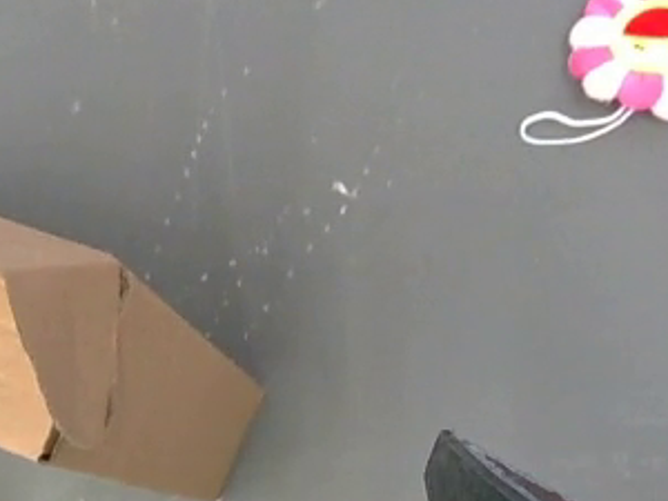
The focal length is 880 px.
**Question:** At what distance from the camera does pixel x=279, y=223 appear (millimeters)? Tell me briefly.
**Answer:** In camera coordinates, pixel x=279, y=223 has a depth of 444mm.

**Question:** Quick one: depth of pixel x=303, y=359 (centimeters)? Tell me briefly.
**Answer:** In camera coordinates, pixel x=303, y=359 has a depth of 42.2cm.

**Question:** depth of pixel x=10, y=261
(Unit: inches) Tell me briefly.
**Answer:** The distance between the lens and pixel x=10, y=261 is 8.1in.

